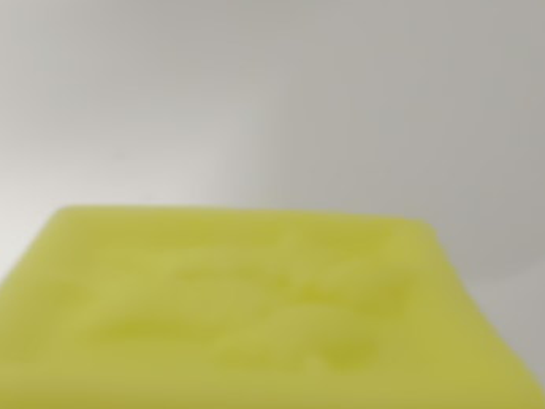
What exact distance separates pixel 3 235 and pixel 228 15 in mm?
67

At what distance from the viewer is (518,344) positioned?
0.183 m

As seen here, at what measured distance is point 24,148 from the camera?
166mm

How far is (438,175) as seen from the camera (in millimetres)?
171

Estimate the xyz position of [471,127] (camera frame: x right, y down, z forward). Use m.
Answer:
(0.041, -0.016, 0.169)

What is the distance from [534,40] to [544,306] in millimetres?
58

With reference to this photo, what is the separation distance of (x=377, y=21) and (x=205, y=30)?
0.113 ft

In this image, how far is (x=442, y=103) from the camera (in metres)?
0.167

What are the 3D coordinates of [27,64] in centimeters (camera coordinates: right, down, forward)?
(-5.0, -2.8, 16.1)

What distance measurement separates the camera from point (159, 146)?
0.548 feet

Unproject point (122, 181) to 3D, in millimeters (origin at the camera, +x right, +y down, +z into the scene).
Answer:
(-32, -5, 169)

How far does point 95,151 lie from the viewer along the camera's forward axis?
0.167 meters

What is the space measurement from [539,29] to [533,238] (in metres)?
0.044

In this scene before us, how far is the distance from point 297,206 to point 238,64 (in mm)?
33

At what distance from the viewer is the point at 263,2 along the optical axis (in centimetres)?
16.0

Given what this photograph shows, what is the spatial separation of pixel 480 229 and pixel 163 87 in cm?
7.4

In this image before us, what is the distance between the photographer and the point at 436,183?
0.564ft

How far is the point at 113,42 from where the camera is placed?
0.527 feet
